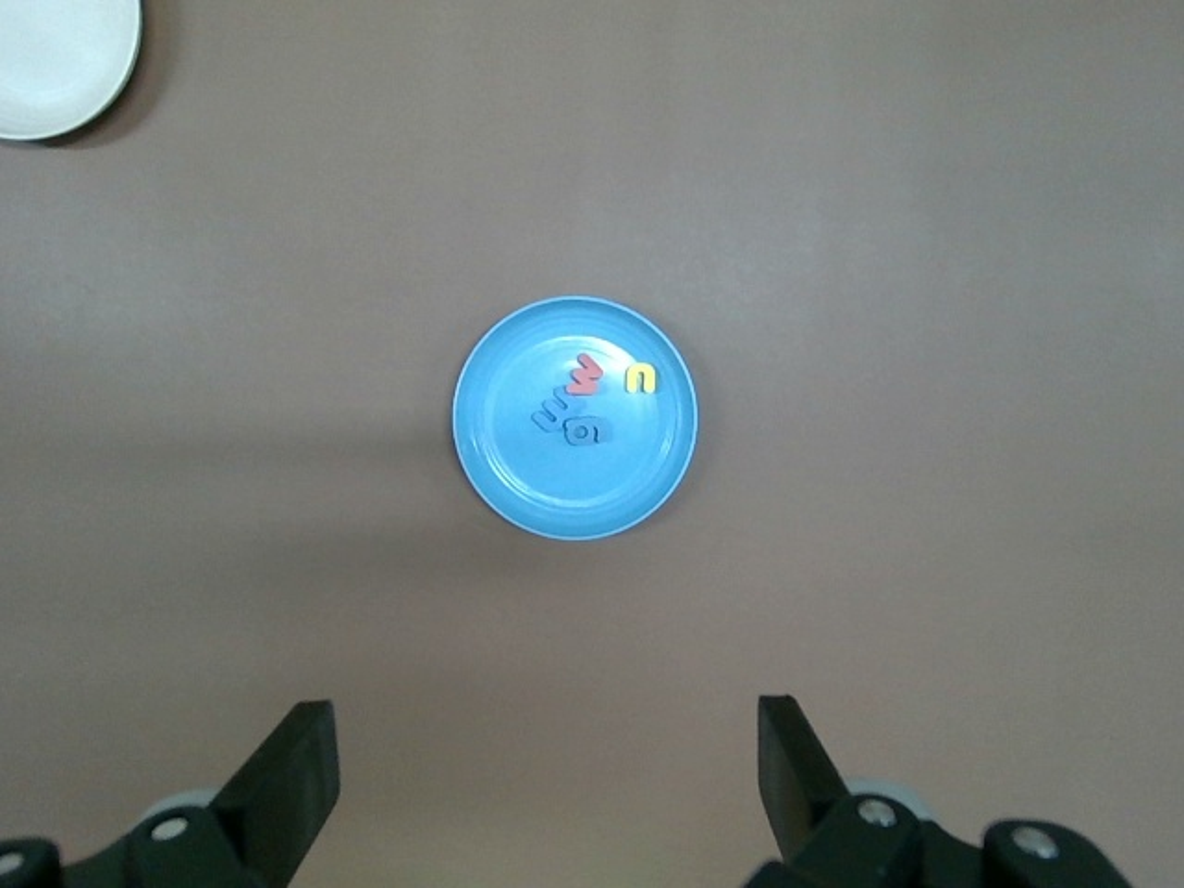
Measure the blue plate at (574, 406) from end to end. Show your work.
True size ≈ 19.7 cm
Edges: (575, 296), (575, 539)
Size in pixels = 539 - 296 = 243 px
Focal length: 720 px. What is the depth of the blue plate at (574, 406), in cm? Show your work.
Distance = focal length * true size / size in pixels = 720 * 19.7 / 243 = 58.4 cm
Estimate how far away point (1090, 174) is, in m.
0.58
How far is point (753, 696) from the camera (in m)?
0.64
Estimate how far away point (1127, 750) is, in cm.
64.6
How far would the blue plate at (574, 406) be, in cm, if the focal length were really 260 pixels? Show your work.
Distance = focal length * true size / size in pixels = 260 * 19.7 / 243 = 21.1 cm
